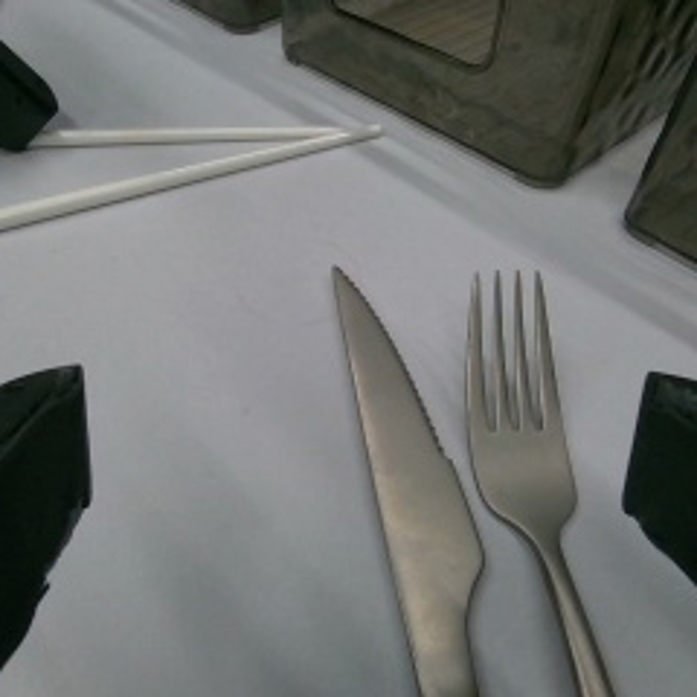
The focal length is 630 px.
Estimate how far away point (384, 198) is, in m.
0.222
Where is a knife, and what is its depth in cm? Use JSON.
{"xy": [422, 506], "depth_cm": 14.6}
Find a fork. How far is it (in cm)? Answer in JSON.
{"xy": [518, 439], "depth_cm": 15.6}
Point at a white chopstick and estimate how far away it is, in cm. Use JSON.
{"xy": [132, 187], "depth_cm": 23.2}
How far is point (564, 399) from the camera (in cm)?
16.5
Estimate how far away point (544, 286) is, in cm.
19.1
